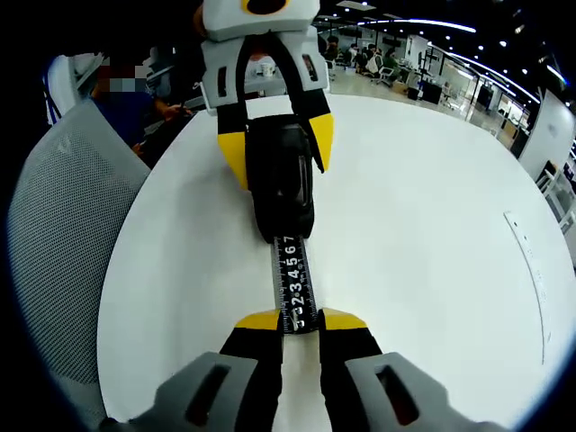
In reality, the tape measure at <292, 279> is 2.2 cm wide.
The estimated depth of the tape measure at <292, 279> from the camera is 12.6 cm.
